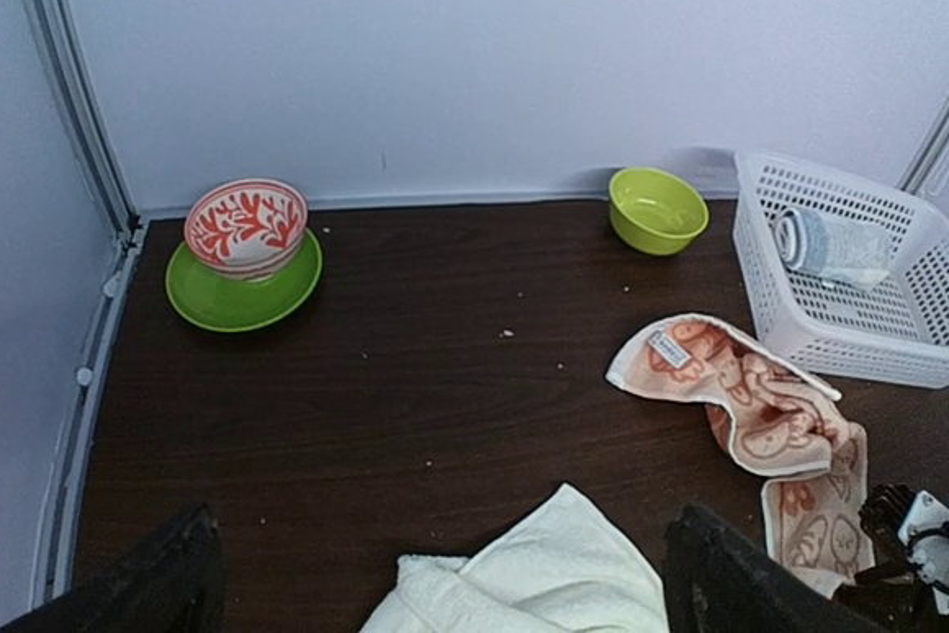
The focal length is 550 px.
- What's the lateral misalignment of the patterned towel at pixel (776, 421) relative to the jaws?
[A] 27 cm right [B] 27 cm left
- A
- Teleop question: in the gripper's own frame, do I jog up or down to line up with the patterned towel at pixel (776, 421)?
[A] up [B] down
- B
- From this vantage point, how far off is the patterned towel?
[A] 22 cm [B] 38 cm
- B
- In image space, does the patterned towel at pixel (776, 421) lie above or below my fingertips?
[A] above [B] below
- A
